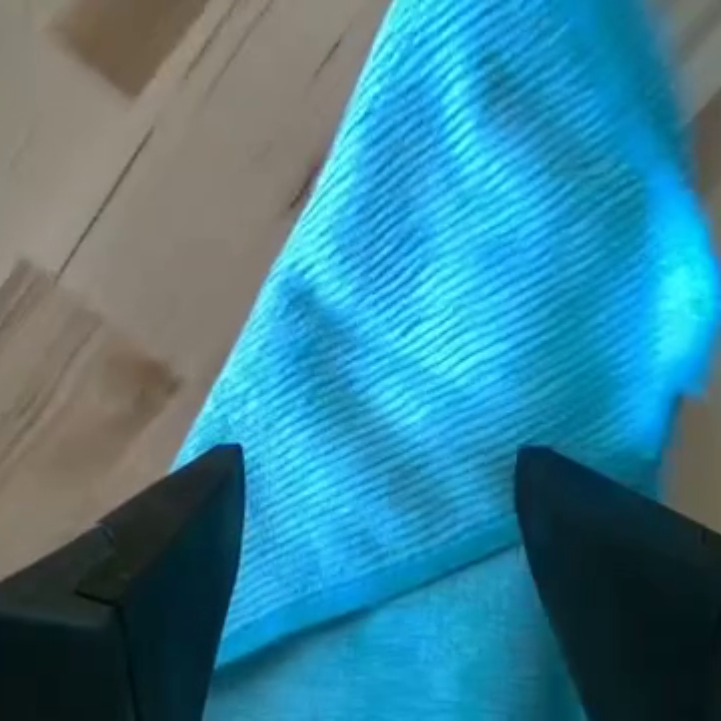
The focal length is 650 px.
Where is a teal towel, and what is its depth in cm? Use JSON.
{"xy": [487, 317], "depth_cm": 11.3}
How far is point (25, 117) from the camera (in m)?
0.133
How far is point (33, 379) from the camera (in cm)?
14.8
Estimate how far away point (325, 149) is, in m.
0.135
